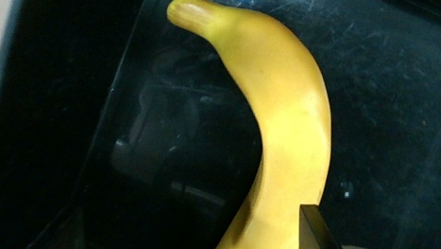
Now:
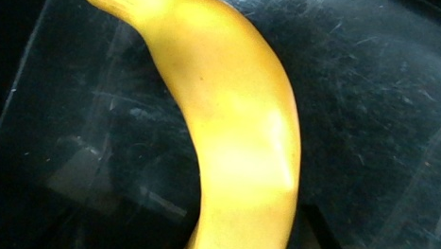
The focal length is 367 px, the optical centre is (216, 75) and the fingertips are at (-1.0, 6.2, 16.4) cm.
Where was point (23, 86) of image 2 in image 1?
[119, 86]
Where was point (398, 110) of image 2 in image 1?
[400, 84]
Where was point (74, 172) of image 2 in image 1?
[159, 147]
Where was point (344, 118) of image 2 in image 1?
[359, 93]
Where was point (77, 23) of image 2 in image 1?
[157, 34]
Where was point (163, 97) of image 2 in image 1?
[224, 86]
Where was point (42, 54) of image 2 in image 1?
[133, 60]
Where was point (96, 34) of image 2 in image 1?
[173, 43]
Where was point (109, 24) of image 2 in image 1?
[180, 34]
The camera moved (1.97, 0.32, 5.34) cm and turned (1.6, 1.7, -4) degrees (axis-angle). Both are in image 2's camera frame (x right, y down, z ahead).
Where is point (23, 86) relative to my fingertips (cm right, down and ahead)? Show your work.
In image 1: (119, 86)
Lens distortion: small
Corrected for the turn = (119, 86) rotated by (-1.6, -1.7, 4) degrees = (106, 89)
Disparity in x = 106 - 23 = 83 px
Pixels from centre = 106 - 216 = -110 px
Depth = (focal length · move right - pixels from centre · move ahead) / disparity = (367 · 1.97 - (-110) · 5.34) / 83 = (722.99 - (-587.4)) / 83 = 1310.39 / 83 = 15.8 cm
Right of the camera = (x - centre x) · depth / focal length = (23 - 216) · 15.8 / 367 = -8.3 cm
Down from the camera = (y - centre y) · depth / focal length = (86 - 75) · 15.8 / 367 = 0.5 cm
From the fingertips = (right, down, depth) - fingertips = (-8.3, 0.5, 15.8) - (-1.0, 6.2, 16.4) = (-7.3, -5.7, -0.6) cm
Is that point where the fingertips would close? no
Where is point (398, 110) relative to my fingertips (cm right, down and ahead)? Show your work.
In image 1: (400, 84)
Lens distortion: small
Corrected for the turn = (400, 84) rotated by (-1.6, -1.7, 4) degrees = (385, 106)
Disparity in x = 385 - 398 = -13 px
Pixels from centre = 385 - 216 = 169 px
Depth = (focal length · move right - pixels from centre · move ahead) / disparity = (367 · 1.97 - 169 · 5.34) / (-13) = (722.99 - 902.46) / (-13) = -179.47 / (-13) = 13.8 cm
Right of the camera = (x - centre x) · depth / focal length = (398 - 216) · 13.8 / 367 = 6.8 cm
Down from the camera = (y - centre y) · depth / focal length = (110 - 75) · 13.8 / 367 = 1.3 cm
From the fingertips = (right, down, depth) - fingertips = (6.8, 1.3, 13.8) - (-1.0, 6.2, 16.4) = (7.8, -4.9, -2.6) cm
Is that point where the fingertips would close? no
